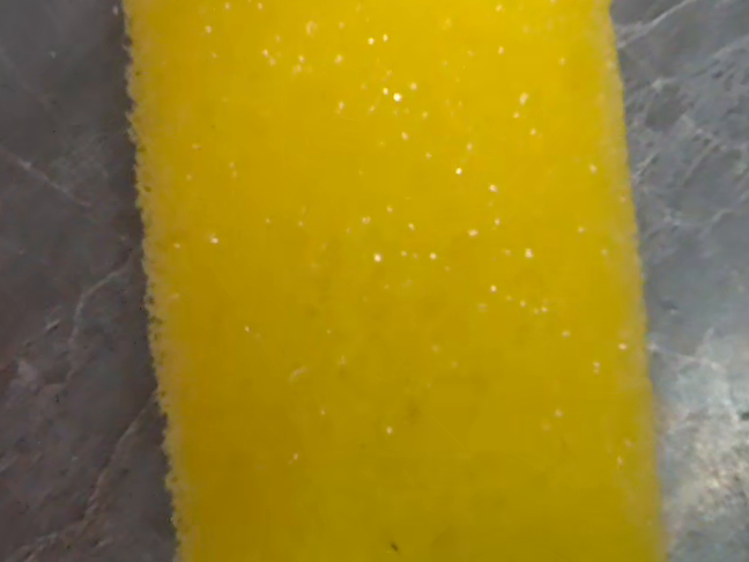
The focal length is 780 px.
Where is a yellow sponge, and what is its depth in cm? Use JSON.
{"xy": [390, 201], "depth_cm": 11.2}
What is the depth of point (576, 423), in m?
0.11
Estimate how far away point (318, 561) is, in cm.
11.3
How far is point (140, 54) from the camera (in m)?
0.12
